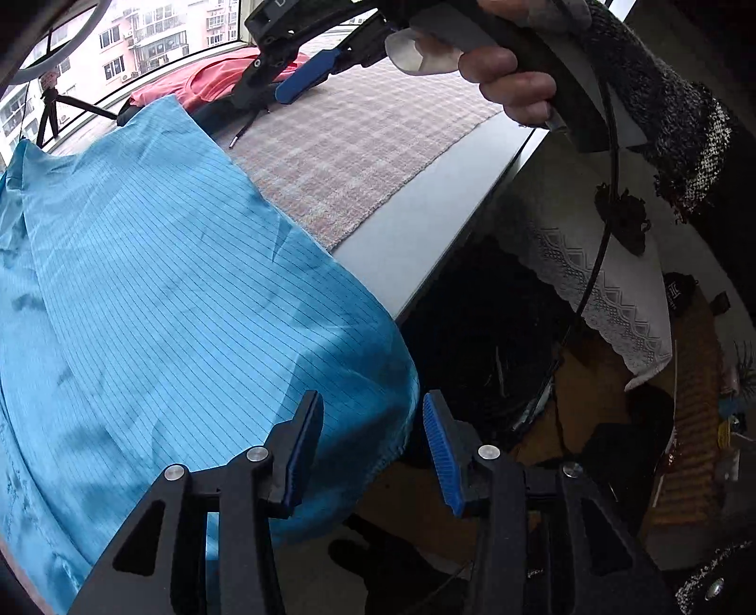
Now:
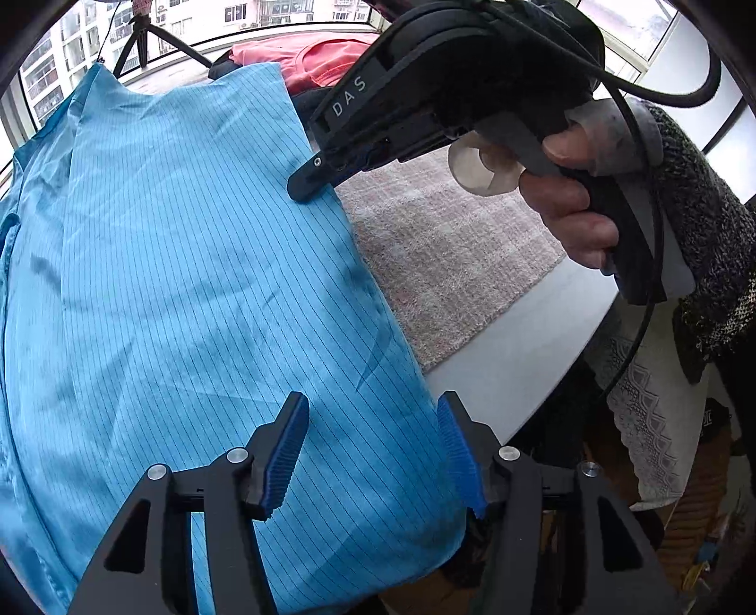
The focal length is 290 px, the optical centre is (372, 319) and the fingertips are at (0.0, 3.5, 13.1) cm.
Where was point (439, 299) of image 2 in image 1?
[328, 206]
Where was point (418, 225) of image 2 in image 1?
[302, 168]
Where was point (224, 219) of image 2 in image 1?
[162, 211]
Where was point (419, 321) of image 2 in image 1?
[316, 222]
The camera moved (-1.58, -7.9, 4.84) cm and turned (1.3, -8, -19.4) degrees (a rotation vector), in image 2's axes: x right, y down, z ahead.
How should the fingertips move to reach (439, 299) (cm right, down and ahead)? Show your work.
Same point in image 1: (328, 206)
Lens distortion: too large to triangulate
Depth ≈ 18.5 cm
Right of the camera = (x − centre x) × depth ÷ focal length = (439 − 372) × 18.5 ÷ 290 = 4.3 cm
Down from the camera = (y − centre y) × depth ÷ focal length = (299 − 319) × 18.5 ÷ 290 = -1.3 cm
Offset = (right, down, depth) − fingertips = (4.3, -1.3, 18.5) − (0.0, 3.5, 13.1) = (4.3, -4.8, 5.4) cm
Would the fingertips close on that exact spot? no
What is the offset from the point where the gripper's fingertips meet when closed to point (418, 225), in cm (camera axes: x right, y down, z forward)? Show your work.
Same point in image 1: (302, 168)
Lens distortion: too large to triangulate
Depth ≈ 20.6 cm
Right of the camera ≈ 3.4 cm
Down from the camera ≈ -7.0 cm
Offset = (right, down, depth) − fingertips = (3.4, -7.0, 20.6) − (0.0, 3.5, 13.1) = (3.4, -10.5, 7.5) cm
Would the fingertips close on that exact spot? no
